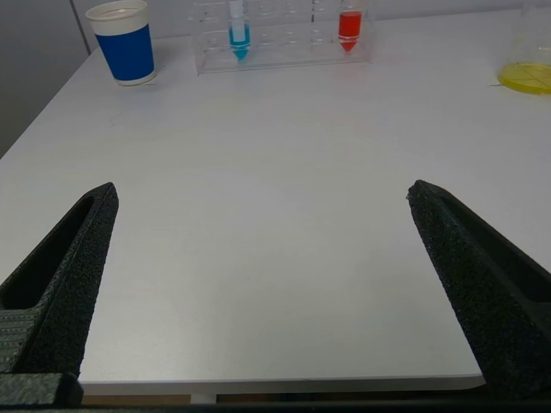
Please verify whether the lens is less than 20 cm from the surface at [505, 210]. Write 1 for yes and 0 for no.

0

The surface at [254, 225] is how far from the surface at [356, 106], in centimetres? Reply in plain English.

Straight-line distance, the surface at [356, 106] to the surface at [254, 225]: 21.2 cm.

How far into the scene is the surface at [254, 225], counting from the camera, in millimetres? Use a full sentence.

The camera sees the surface at [254, 225] at a depth of 292 mm.

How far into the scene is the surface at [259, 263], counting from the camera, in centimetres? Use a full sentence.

The surface at [259, 263] is at a depth of 26.4 cm.

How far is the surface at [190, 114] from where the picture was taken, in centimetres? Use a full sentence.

Along the camera's viewing axis, the surface at [190, 114] is 42.5 cm out.

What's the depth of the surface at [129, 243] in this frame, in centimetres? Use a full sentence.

The distance between the lens and the surface at [129, 243] is 28.1 cm.

